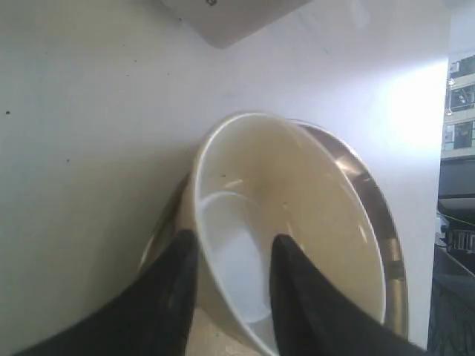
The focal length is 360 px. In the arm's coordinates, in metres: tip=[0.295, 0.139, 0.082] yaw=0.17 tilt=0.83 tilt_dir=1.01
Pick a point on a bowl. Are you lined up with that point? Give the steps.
Bowl: pixel (266, 181)
Spot straight below the gripper: (142, 254)
Error right in the picture ≈ 0.080 m
Error up in the picture ≈ 0.045 m
Picture right, in the arm's axes = (cos(yaw), sin(yaw)) = (cos(0.17), sin(0.17)) = (0.986, 0.169)
Picture up, in the arm's axes = (-sin(yaw), cos(yaw)) = (-0.169, 0.986)
Move = error right × picture right + error up × picture up = 0.080 × (0.986, 0.169) + 0.045 × (-0.169, 0.986) = (0.071, 0.058) m
Target = tip + move = (0.295, 0.139) + (0.071, 0.058) = (0.366, 0.197) m
Distance to move = √(0.071² + 0.058²) = 0.092 m
Lined up (within 0.02 m)? 0.092 ≥ 0.02, so no
